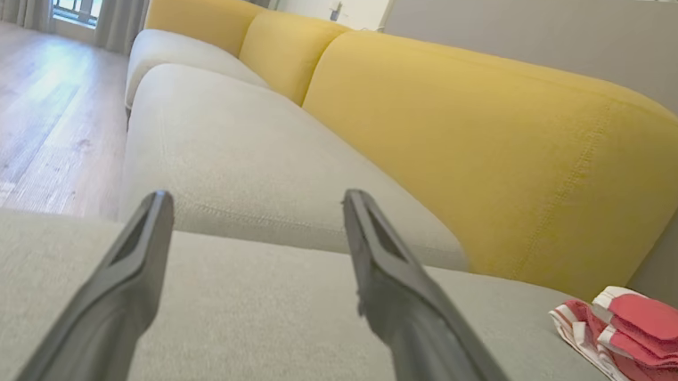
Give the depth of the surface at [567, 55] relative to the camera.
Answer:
45.9 inches.
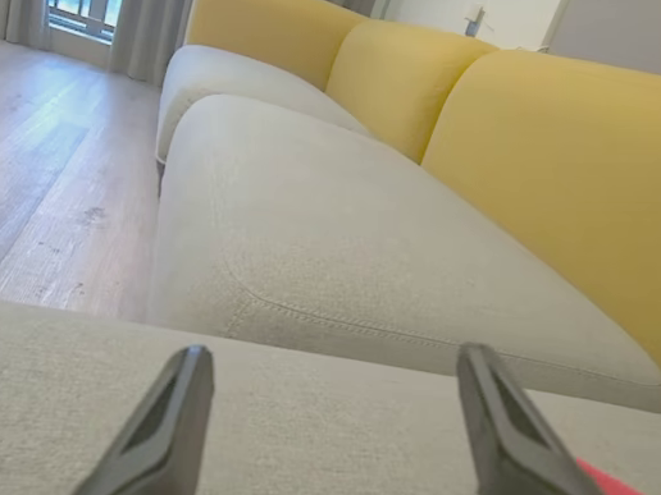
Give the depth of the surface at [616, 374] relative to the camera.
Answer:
26.0 inches.
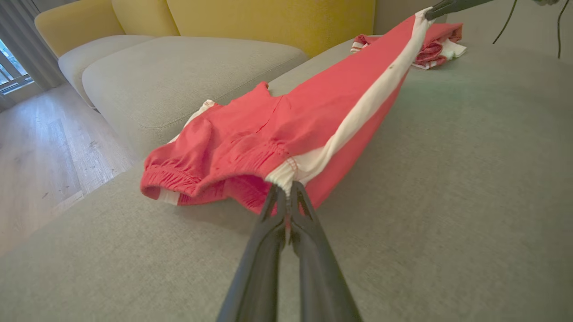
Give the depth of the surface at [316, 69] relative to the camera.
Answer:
17.3 inches.
